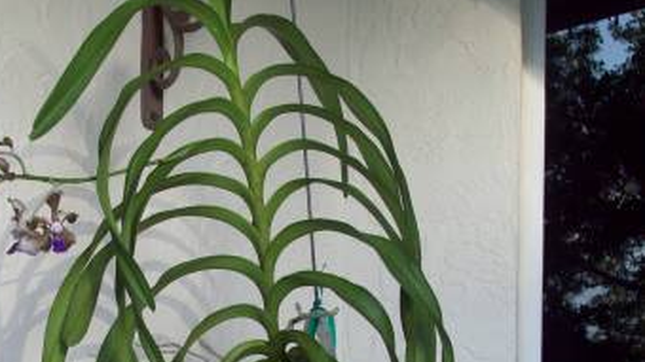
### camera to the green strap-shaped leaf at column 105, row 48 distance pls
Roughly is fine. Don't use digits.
one hundred forty-four centimetres

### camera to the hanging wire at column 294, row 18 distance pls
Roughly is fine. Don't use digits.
one hundred seventy-eight centimetres

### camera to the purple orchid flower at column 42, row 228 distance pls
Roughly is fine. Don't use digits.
one hundred fifty-five centimetres

